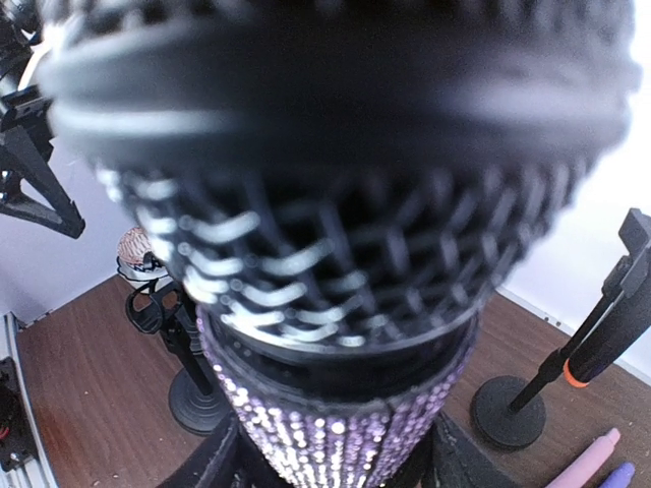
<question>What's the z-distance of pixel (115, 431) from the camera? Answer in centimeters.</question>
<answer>Pixel (115, 431) lies at roughly 33.8 centimetres from the camera.</answer>
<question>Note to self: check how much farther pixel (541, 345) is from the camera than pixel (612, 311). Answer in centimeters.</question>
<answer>Pixel (541, 345) is more remote from the camera than pixel (612, 311) by 27.0 centimetres.</answer>
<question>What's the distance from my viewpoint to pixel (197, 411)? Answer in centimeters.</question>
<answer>Pixel (197, 411) sits 36.3 centimetres from the camera.</answer>
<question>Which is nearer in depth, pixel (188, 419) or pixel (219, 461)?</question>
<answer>Of pixel (219, 461) and pixel (188, 419), the one nearer the lens is pixel (219, 461).</answer>
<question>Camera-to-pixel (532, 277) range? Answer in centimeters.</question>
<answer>The distance between the lens and pixel (532, 277) is 52.7 centimetres.</answer>
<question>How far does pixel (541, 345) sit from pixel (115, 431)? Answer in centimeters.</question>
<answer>From pixel (115, 431) to pixel (541, 345) it is 63.0 centimetres.</answer>
